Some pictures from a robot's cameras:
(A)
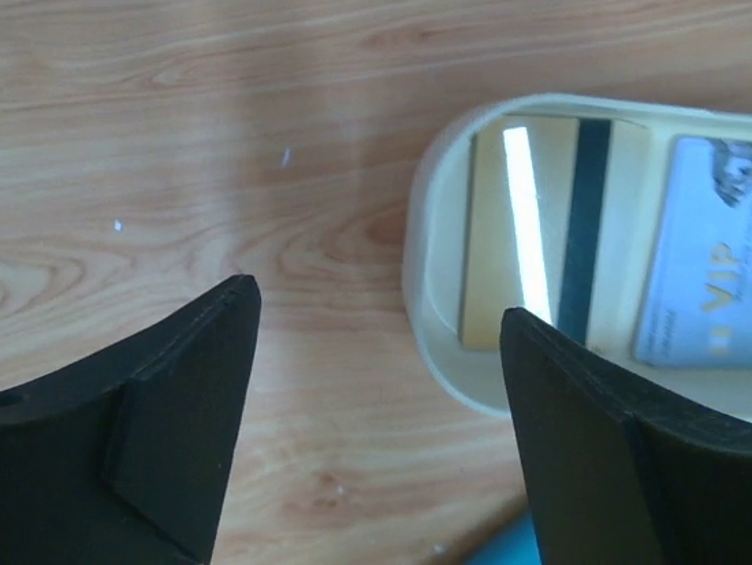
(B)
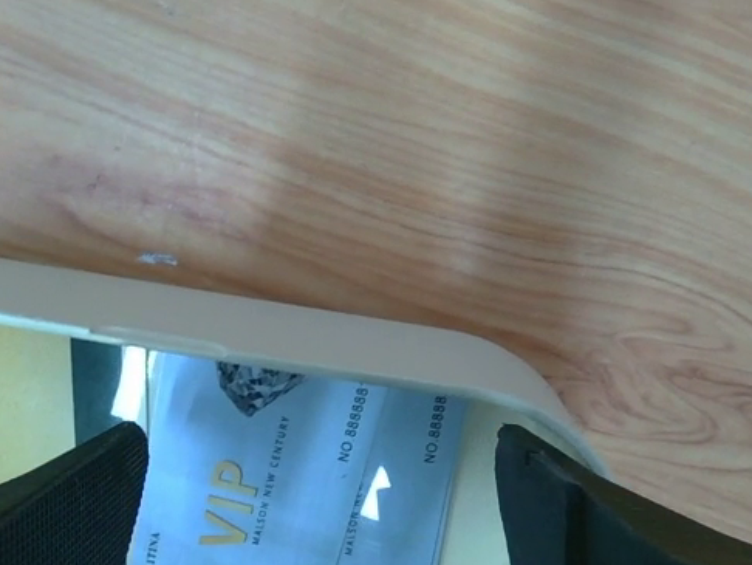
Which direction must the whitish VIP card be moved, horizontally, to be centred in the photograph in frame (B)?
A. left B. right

B

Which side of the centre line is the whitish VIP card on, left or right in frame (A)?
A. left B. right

B

